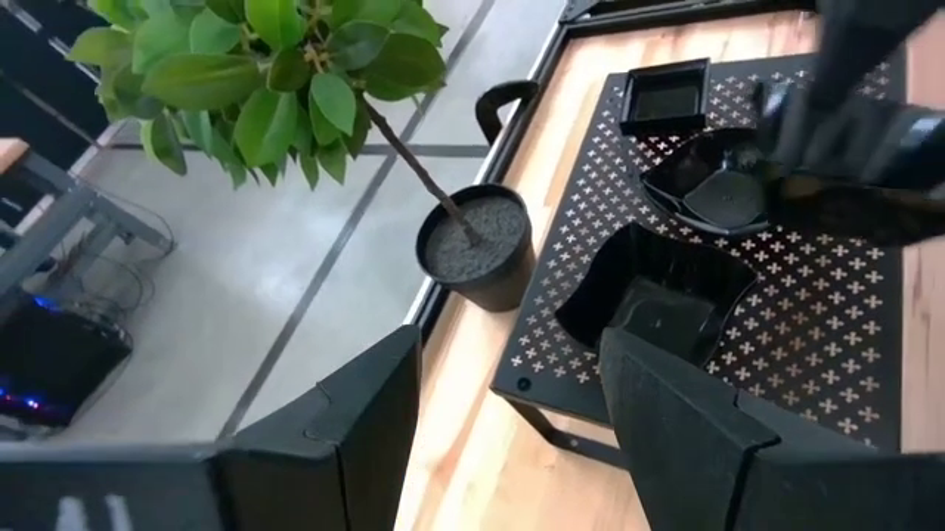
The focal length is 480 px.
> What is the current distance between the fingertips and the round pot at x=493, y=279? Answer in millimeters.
around 342 mm
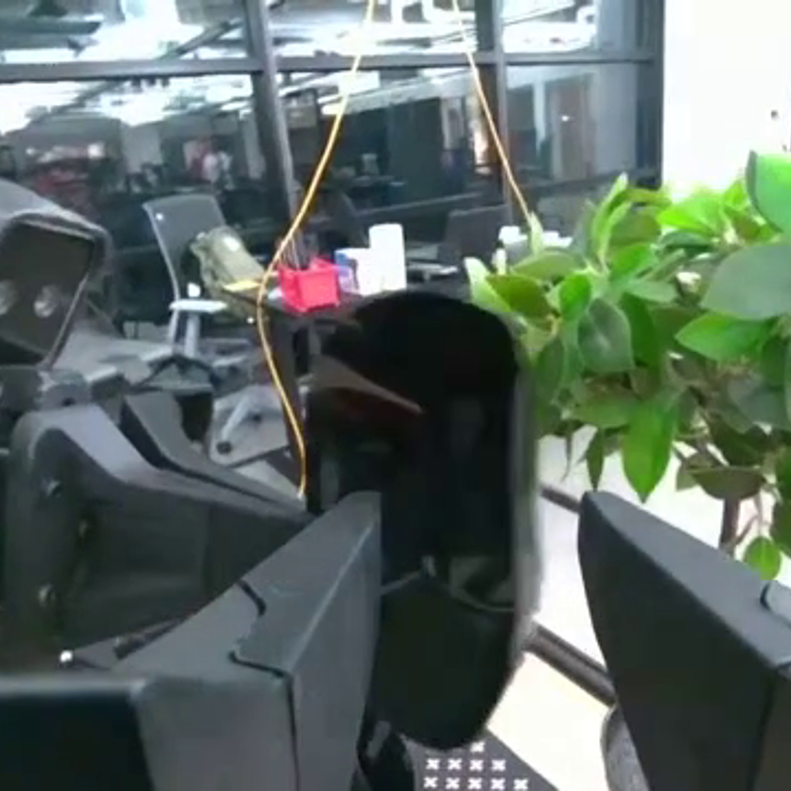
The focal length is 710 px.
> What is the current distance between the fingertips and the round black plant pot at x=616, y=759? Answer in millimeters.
around 379 mm
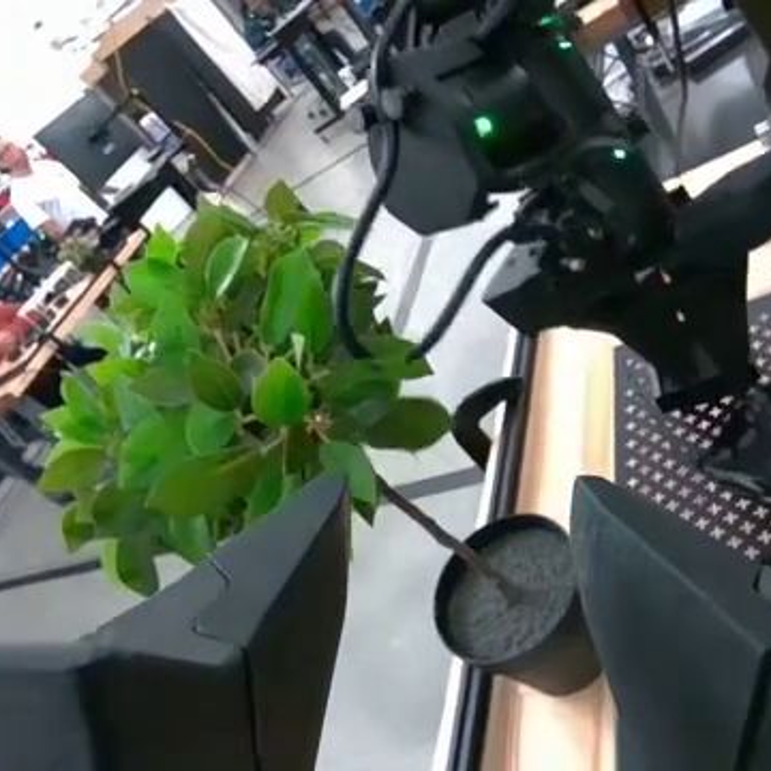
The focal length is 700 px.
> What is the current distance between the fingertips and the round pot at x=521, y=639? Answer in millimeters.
around 409 mm
